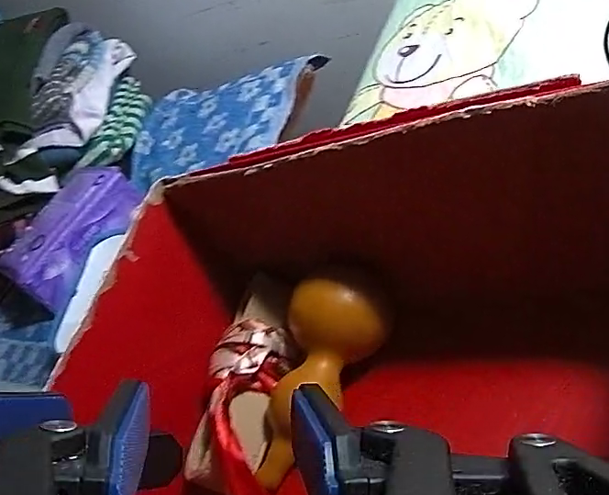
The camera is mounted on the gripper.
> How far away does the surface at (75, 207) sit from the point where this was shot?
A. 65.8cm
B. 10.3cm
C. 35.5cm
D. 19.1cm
A
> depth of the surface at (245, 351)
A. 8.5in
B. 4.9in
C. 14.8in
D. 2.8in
C
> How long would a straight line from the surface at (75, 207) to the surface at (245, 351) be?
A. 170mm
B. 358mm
B
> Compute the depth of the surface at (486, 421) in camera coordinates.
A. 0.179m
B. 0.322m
B
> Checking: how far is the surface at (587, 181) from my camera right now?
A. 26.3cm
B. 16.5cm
A
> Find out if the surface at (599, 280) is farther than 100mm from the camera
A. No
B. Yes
B
